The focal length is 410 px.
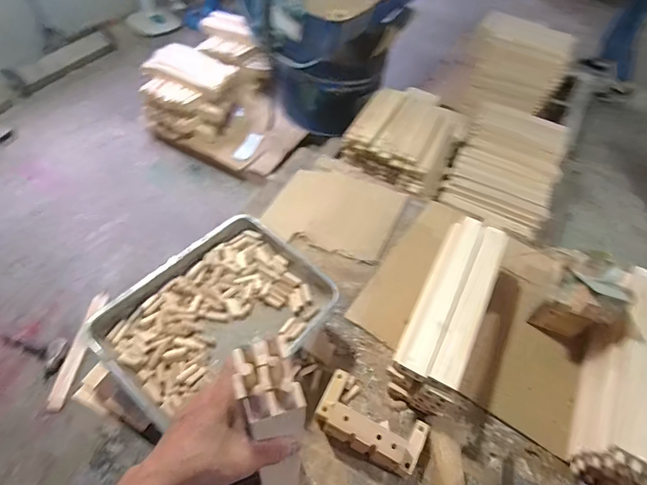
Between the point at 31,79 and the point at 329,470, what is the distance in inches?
103.60

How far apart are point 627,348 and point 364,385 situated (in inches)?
19.42

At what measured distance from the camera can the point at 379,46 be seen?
6.834ft

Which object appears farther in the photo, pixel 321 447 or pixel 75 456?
pixel 75 456

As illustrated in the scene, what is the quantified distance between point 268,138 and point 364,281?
131.3cm

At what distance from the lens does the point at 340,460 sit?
0.742 metres

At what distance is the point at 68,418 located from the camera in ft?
4.470

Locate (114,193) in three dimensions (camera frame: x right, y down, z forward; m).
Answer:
(-1.015, -0.236, 2.002)

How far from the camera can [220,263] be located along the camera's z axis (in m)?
0.826

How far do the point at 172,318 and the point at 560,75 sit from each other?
8.567ft

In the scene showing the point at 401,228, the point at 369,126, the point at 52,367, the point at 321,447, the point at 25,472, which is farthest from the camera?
the point at 369,126

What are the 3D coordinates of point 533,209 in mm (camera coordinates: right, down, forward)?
(935, -146, 1834)

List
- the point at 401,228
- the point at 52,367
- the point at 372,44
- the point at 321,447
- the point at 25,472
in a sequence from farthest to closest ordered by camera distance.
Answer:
the point at 372,44
the point at 52,367
the point at 25,472
the point at 401,228
the point at 321,447

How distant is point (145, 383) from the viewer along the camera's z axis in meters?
0.685

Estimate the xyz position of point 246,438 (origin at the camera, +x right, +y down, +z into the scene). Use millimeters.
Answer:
(-76, 193, 404)

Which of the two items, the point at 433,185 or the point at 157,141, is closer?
the point at 433,185

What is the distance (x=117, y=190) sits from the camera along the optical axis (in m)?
2.015

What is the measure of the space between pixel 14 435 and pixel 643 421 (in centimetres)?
166.3

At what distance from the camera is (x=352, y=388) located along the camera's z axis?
2.666 ft

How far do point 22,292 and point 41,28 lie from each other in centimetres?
153.2

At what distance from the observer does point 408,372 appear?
740mm

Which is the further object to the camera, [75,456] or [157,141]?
[157,141]

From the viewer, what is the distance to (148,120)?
83.12 inches
